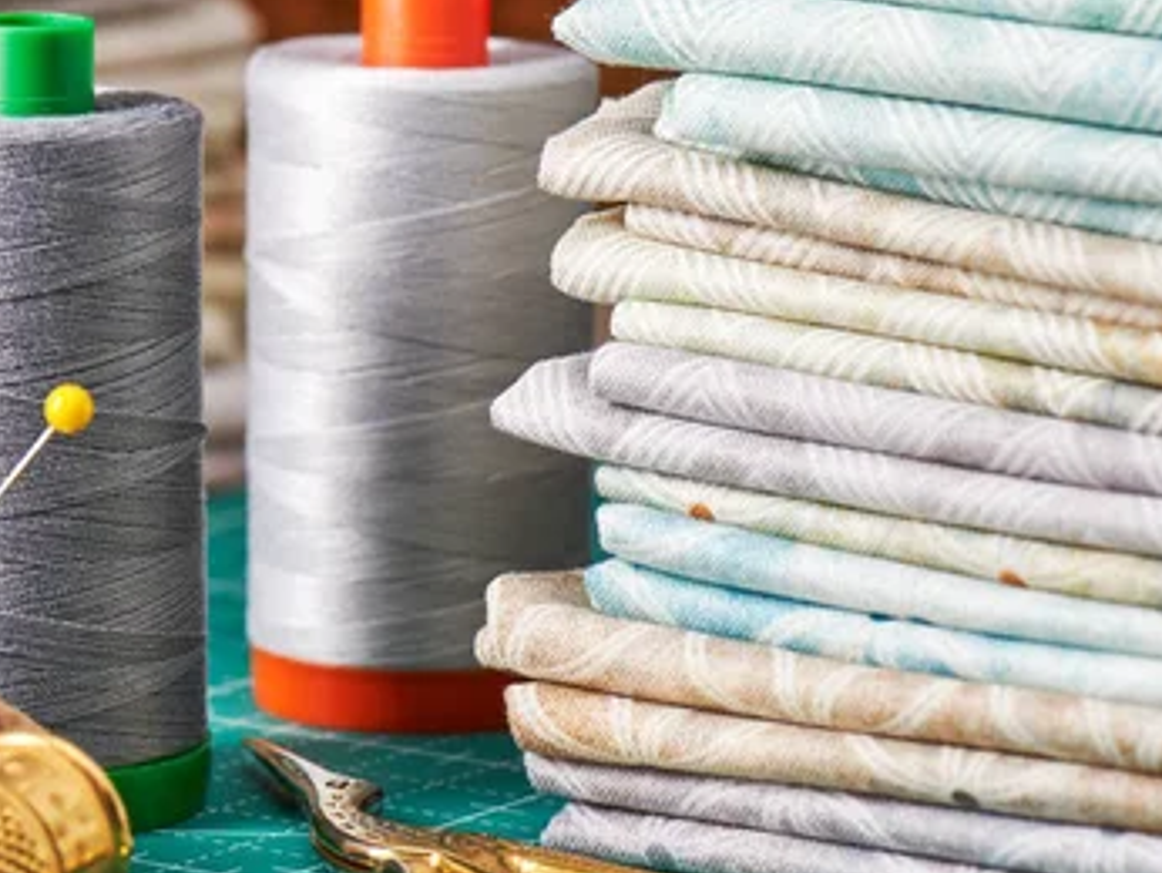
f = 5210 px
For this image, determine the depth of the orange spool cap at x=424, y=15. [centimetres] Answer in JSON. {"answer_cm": 51.2}
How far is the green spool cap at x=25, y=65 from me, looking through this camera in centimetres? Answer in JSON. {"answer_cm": 48.0}
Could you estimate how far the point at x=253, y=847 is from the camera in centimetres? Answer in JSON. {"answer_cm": 48.4}
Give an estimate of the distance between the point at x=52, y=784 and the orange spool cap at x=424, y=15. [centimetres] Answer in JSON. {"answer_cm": 10.4}
